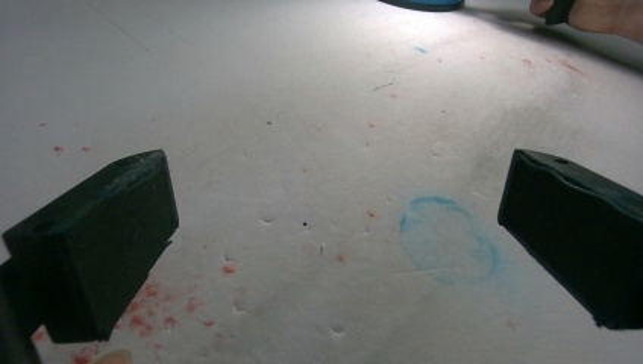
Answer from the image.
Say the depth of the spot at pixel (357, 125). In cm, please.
20.6
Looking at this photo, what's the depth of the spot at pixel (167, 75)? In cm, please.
21.8
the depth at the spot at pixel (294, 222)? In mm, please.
148
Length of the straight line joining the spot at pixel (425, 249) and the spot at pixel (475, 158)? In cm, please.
8.1
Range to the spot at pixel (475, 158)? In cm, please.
19.7
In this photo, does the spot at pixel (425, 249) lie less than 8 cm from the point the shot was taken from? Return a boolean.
false
